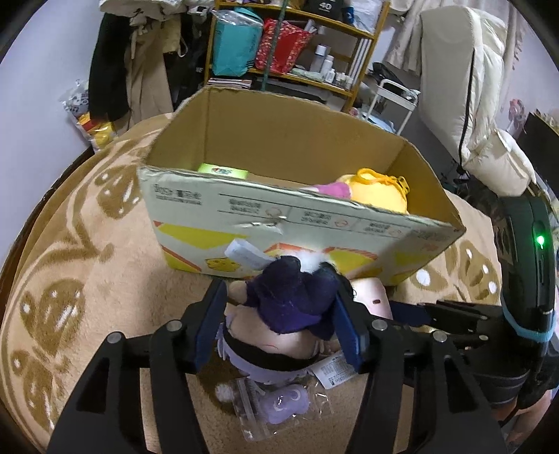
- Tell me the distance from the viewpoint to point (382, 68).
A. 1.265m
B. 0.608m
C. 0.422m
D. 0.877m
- B
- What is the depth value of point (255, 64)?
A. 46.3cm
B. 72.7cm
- B
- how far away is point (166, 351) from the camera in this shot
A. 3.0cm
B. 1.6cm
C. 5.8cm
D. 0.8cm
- C
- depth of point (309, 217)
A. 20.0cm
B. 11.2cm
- B
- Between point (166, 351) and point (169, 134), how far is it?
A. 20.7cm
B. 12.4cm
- B
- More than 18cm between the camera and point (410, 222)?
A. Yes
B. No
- B
